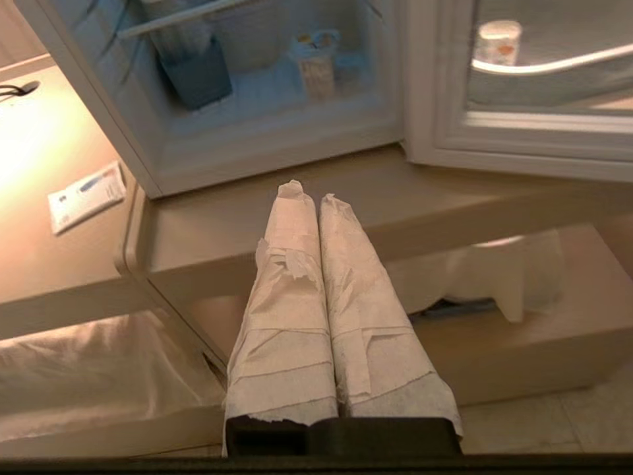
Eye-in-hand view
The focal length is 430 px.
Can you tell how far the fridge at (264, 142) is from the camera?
56.0cm
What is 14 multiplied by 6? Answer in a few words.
84
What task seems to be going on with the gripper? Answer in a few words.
Reaching toward an open fridge
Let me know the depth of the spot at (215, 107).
62.2cm
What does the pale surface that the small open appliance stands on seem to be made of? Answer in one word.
Wood
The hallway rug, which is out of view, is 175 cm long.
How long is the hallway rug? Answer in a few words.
175 cm
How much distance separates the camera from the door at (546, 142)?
46.3cm
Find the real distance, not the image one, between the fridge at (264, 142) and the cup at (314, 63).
12.0cm
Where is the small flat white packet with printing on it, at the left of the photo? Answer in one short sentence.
It is on the wooden surface to the left of the open fridge.
